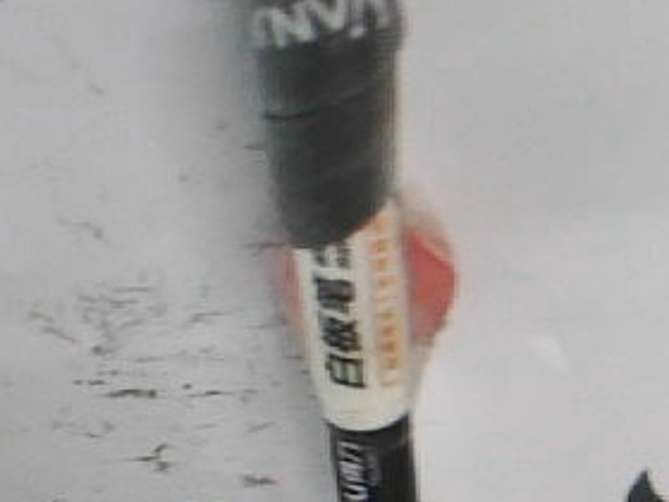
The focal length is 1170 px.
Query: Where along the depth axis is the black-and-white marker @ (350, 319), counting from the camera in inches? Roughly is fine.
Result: About 7 inches
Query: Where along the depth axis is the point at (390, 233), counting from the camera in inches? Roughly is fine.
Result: About 7 inches
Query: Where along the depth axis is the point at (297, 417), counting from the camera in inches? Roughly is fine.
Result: About 9 inches
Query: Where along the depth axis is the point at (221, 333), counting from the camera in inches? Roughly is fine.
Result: About 8 inches
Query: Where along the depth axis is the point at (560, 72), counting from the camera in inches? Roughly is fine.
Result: About 7 inches
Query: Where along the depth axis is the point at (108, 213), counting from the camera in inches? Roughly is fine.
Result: About 8 inches
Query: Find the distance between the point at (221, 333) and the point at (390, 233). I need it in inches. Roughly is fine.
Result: About 2 inches
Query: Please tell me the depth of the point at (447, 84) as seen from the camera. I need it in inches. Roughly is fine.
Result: About 7 inches
